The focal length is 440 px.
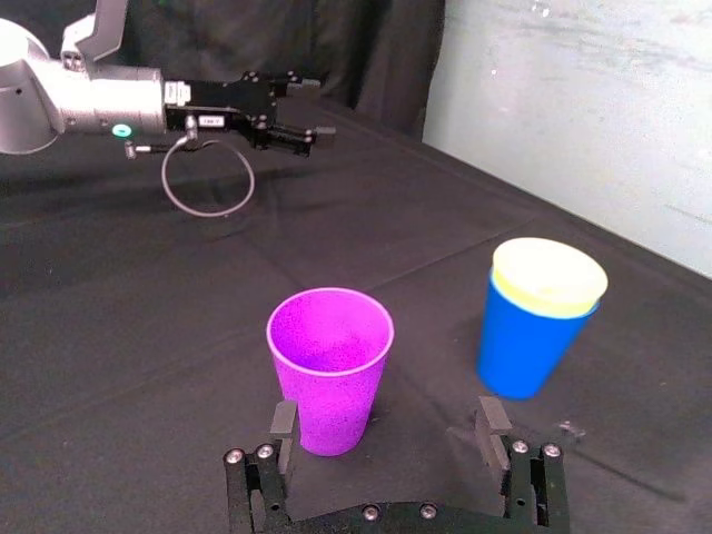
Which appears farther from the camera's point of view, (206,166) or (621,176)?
(621,176)

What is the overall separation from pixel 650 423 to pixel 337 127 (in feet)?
2.006

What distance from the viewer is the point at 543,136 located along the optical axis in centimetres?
81.4

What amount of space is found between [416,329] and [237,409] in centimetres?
14.6

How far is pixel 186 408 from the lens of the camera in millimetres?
272

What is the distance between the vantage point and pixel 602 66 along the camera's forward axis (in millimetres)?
692

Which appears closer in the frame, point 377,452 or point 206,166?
point 377,452

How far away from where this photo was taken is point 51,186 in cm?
50.2

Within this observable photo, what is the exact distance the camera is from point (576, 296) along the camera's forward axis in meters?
0.239

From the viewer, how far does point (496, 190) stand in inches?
22.24

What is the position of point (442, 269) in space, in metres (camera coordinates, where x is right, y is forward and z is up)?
(0.077, 0.414, 0.004)

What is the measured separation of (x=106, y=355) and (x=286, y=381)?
170 mm

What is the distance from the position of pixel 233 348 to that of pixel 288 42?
2.252ft

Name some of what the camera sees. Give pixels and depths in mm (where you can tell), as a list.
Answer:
- purple cup [328, 367]
- blue cup [530, 347]: 255 mm

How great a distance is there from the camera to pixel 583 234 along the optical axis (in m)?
0.483

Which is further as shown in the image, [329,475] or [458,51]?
[458,51]

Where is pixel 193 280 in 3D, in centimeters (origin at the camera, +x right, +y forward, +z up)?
(-14.4, 37.7, -0.6)

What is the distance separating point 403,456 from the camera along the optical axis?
0.835ft
